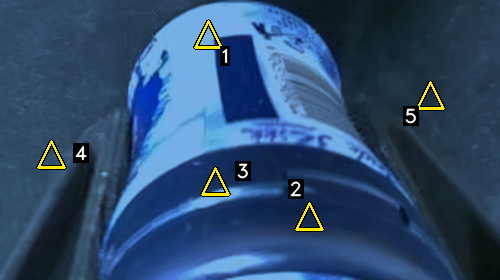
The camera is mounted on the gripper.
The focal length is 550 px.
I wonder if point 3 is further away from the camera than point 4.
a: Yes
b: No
b: No
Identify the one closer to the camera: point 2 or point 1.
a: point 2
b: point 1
a: point 2
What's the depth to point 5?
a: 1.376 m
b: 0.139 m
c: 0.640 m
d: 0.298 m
b: 0.139 m
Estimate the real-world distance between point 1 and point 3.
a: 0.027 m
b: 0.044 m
b: 0.044 m
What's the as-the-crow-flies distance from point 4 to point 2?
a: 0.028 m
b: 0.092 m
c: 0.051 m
b: 0.092 m
